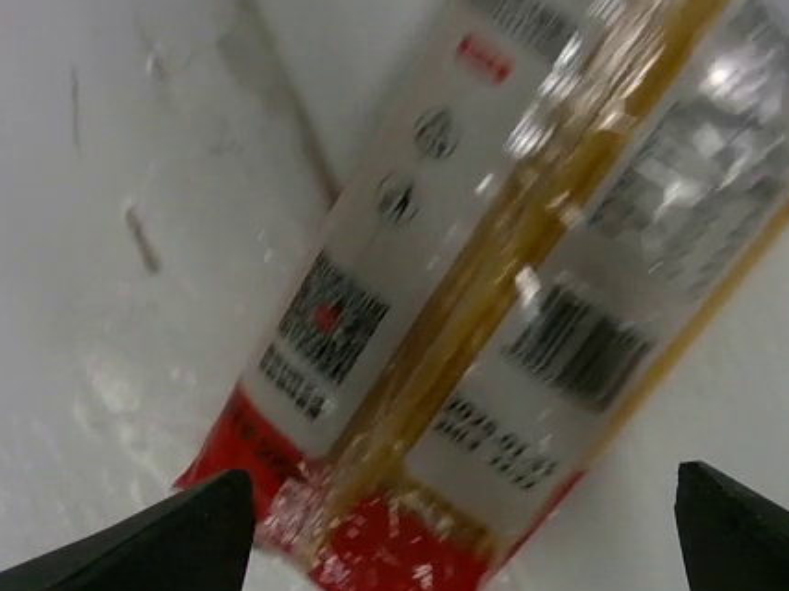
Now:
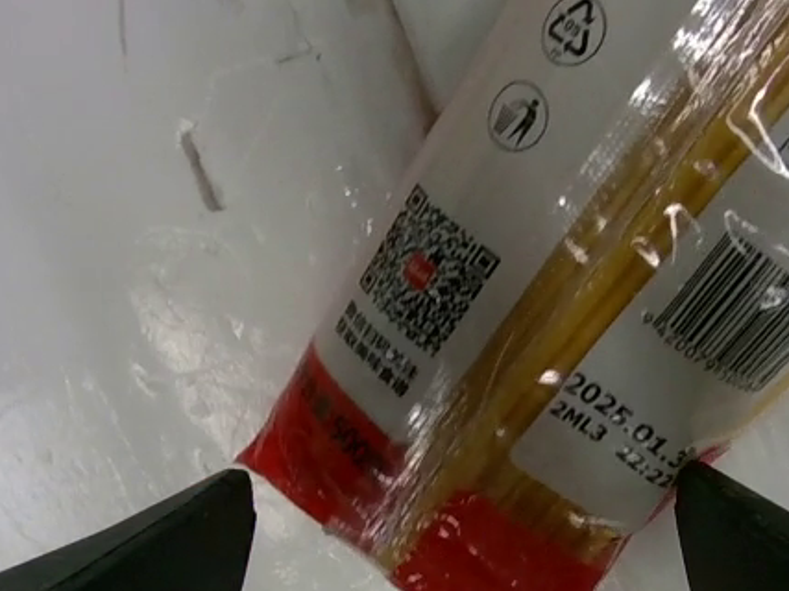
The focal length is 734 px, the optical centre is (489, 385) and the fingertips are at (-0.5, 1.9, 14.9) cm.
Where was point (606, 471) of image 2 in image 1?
[483, 476]
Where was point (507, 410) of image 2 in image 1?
[399, 427]
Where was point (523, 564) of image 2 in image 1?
[422, 558]
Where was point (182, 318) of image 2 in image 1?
[123, 365]
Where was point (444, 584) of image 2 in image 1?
[354, 579]
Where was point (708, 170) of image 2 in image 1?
[539, 239]
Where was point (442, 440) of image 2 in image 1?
[348, 454]
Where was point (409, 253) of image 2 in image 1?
[316, 305]
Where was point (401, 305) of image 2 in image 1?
[311, 346]
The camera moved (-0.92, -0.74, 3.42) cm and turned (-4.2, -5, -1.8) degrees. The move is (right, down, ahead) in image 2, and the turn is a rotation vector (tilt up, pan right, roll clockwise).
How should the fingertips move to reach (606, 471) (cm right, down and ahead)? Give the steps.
Same point in image 1: (483, 476)
Lens distortion: small
Corrected for the turn = (483, 476) rotated by (4.2, 5, 1.8) degrees = (545, 423)
Parallax in x = 545 - 606 = -61 px
Pixels from centre = 545 - 489 = 56 px
Depth = (focal length · move right - pixels from centre · move ahead) / parallax = (734 · (-0.92) - 56 · 3.42) / (-61) = (-675.28 - 191.52) / (-61) = -866.8 / (-61) = 14.2 cm
Right of the camera = (x - centre x) · depth / focal length = (606 - 489) · 14.2 / 734 = 2.3 cm
Down from the camera = (y - centre y) · depth / focal length = (471 - 385) · 14.2 / 734 = 1.7 cm
Offset = (right, down, depth) - fingertips = (2.3, 1.7, 14.2) - (-0.5, 1.9, 14.9) = (2.8, -0.2, -0.7) cm
If I closed now, would that point be between the fingertips? maybe
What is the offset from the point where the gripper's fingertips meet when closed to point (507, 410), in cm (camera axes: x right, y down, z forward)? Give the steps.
Same point in image 1: (399, 427)
Lens distortion: small
Corrected for the turn = (399, 427) rotated by (4.2, 5, 1.8) degrees = (463, 371)
Parallax in x = 463 - 507 = -44 px
Pixels from centre = 463 - 489 = -26 px
Depth = (focal length · move right - pixels from centre · move ahead) / parallax = (734 · (-0.92) - (-26) · 3.42) / (-44) = (-675.28 - (-88.92)) / (-44) = -586.36 / (-44) = 13.3 cm
Right of the camera = (x - centre x) · depth / focal length = (507 - 489) · 13.3 / 734 = 0.3 cm
Down from the camera = (y - centre y) · depth / focal length = (410 - 385) · 13.3 / 734 = 0.5 cm
Offset = (right, down, depth) - fingertips = (0.3, 0.5, 13.3) - (-0.5, 1.9, 14.9) = (0.8, -1.4, -1.6) cm
If I closed now, would that point be between the fingertips? no
